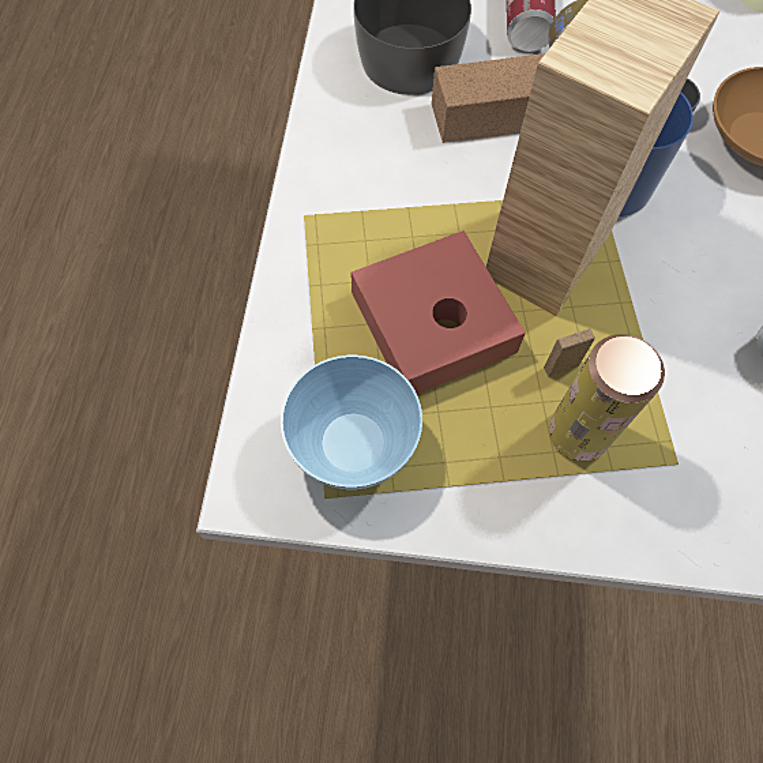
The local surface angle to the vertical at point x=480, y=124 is 0 degrees.
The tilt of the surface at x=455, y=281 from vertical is 90 degrees.
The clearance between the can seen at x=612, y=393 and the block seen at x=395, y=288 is 2.5 in.
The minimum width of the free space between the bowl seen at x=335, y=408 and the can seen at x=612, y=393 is 4.4 in.
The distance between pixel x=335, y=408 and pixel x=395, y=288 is 4.7 in.
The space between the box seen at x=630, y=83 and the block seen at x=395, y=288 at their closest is 0.4 in.
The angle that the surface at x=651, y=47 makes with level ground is 0 degrees.
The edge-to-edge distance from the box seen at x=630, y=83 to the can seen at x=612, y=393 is 3.5 in.
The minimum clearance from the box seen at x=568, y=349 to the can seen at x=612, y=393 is 1.2 in.
